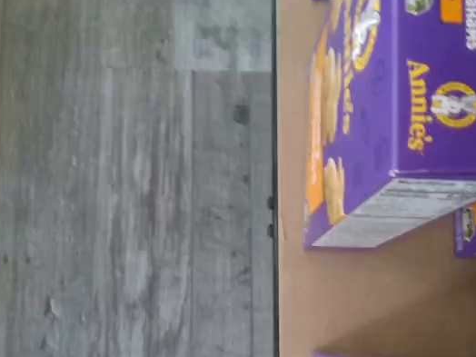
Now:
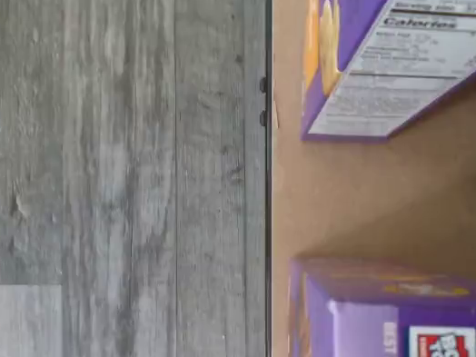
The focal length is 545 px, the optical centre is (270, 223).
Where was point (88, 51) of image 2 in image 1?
[119, 173]
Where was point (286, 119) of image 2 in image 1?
[291, 233]
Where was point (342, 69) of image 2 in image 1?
[347, 213]
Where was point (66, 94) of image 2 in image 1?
[99, 209]
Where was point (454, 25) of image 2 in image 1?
[427, 196]
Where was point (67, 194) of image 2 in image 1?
[96, 296]
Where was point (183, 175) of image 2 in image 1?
[198, 277]
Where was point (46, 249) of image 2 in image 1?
[75, 345]
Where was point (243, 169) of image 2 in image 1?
[250, 271]
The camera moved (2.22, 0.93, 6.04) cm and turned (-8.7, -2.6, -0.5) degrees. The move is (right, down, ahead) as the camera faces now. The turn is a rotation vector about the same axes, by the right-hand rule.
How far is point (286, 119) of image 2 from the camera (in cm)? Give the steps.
Same point in image 1: (291, 233)
Lens distortion: small
Without the rotation = (291, 233) rotated by (8.7, 2.6, 0.5) degrees = (316, 150)
Parallax in y = 150 - 119 = 31 px
Pixels from centre = 150 - 223 = -73 px
Depth = (focal length × move down - pixels from centre × move ahead) / parallax = (545 × 0.93 - (-73) × 6.04) / 31 = (506.85 - (-440.92)) / 31 = 947.77 / 31 = 30.6 cm
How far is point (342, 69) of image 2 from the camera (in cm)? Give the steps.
Same point in image 1: (347, 213)
Lens distortion: small
Without the rotation = (347, 213) rotated by (8.7, 2.6, 0.5) degrees = (374, 130)
Parallax in y = 130 - 69 = 61 px
Pixels from centre = 130 - 223 = -93 px
Depth = (focal length × move down - pixels from centre × move ahead) / parallax = (545 × 0.93 - (-93) × 6.04) / 61 = (506.85 - (-561.72)) / 61 = 1068.57 / 61 = 17.5 cm
